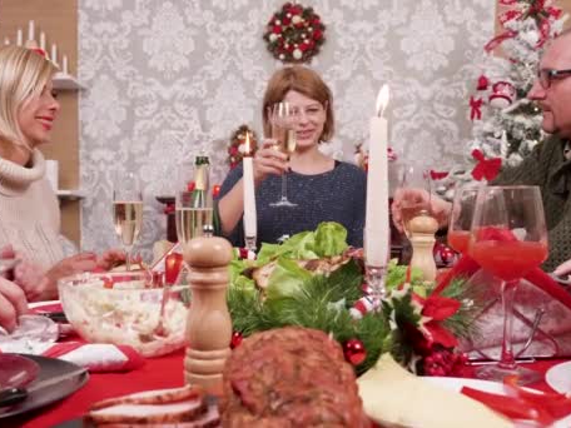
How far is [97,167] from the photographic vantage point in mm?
5321

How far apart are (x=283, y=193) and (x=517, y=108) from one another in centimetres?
252

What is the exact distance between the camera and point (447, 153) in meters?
5.32

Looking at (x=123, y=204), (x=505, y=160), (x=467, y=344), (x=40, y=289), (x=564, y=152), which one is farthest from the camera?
(x=505, y=160)

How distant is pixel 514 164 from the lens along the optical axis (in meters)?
4.65

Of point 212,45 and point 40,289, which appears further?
point 212,45

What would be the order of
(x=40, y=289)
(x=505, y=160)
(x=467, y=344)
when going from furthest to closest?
1. (x=505, y=160)
2. (x=40, y=289)
3. (x=467, y=344)

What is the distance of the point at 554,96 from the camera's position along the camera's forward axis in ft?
10.1

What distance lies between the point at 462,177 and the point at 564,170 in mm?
1975

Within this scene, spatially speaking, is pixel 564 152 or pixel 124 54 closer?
pixel 564 152

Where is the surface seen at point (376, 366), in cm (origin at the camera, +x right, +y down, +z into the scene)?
(9, 16, 71)

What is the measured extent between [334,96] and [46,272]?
356 centimetres

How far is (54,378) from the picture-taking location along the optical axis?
2.38 feet

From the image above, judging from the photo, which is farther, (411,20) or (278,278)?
(411,20)

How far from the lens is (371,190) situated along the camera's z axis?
889mm

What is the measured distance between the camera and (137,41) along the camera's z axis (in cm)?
529

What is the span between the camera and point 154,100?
17.5ft

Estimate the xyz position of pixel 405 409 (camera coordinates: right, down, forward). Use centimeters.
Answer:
(10, 17, 60)

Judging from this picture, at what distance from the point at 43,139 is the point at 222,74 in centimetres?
276

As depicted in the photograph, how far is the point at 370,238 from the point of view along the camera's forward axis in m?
0.91

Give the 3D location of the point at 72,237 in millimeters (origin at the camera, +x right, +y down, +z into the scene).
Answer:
(-1672, 181, 5315)

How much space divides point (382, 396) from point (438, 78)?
4932mm

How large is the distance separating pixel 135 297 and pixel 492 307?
0.53m
